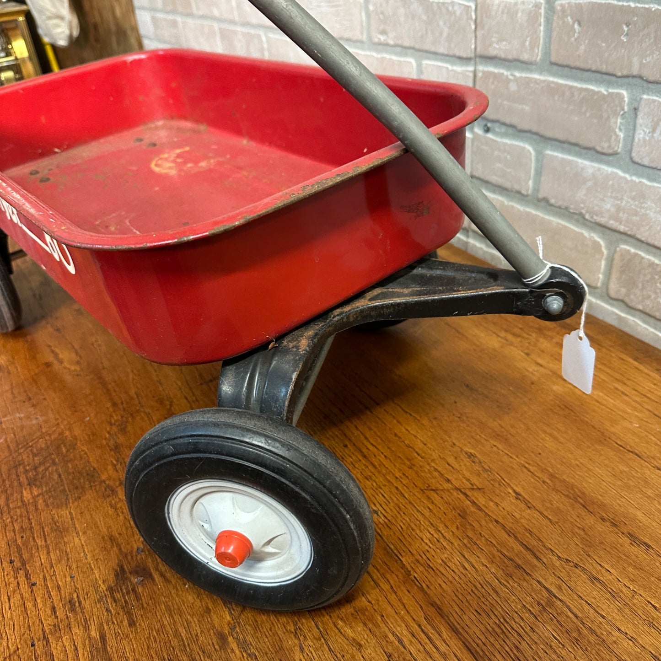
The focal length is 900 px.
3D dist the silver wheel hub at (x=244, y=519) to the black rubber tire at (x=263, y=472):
67 millimetres.
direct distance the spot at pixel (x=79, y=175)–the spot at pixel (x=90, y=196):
53 millimetres.
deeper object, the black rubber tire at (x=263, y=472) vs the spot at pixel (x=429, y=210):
The spot at pixel (x=429, y=210).
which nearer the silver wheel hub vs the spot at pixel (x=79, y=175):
The silver wheel hub.
